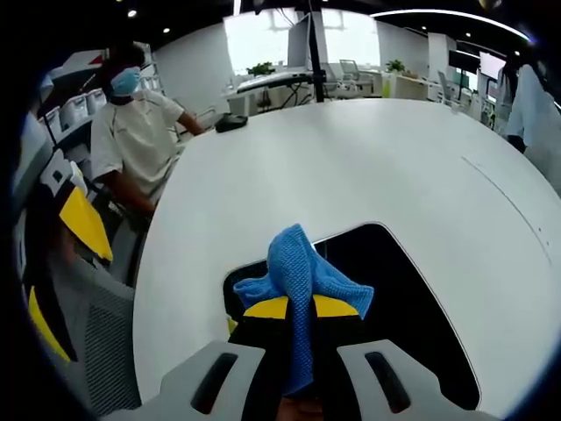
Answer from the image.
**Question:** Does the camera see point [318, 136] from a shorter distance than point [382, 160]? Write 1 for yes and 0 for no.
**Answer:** 0

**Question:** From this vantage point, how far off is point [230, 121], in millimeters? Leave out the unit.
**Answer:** 456

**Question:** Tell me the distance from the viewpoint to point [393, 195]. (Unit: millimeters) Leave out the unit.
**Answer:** 201

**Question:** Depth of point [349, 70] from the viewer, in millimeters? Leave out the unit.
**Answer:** 2711

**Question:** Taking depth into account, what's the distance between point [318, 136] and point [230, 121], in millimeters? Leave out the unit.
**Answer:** 275

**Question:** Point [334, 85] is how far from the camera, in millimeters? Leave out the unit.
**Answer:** 2355

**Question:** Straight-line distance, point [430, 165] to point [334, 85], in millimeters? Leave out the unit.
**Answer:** 2937

